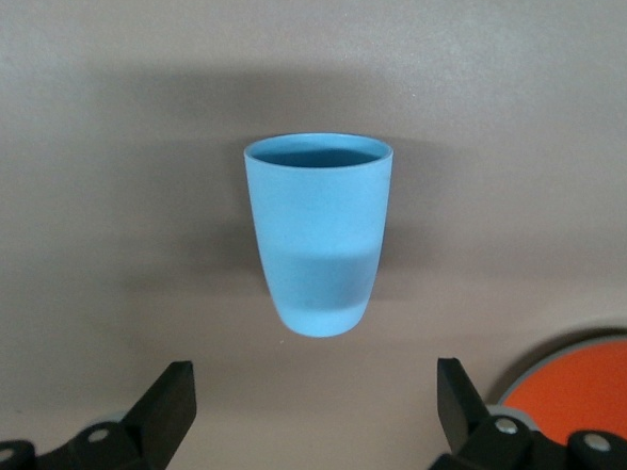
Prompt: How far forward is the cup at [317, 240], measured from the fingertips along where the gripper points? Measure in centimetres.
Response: 4.9 centimetres

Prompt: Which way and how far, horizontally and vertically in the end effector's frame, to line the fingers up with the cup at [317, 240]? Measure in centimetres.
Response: left: 0.2 centimetres, up: 4.2 centimetres

